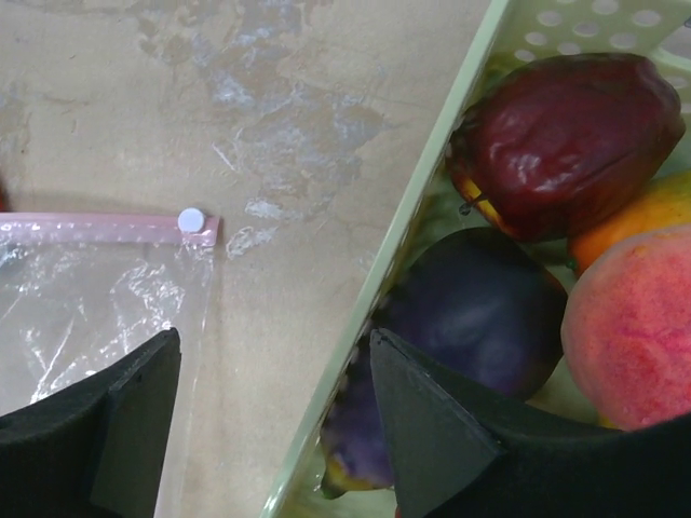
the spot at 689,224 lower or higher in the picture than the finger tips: higher
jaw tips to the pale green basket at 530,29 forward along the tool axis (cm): 12.6
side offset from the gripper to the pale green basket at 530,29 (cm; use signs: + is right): +10.9
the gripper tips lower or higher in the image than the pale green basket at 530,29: lower
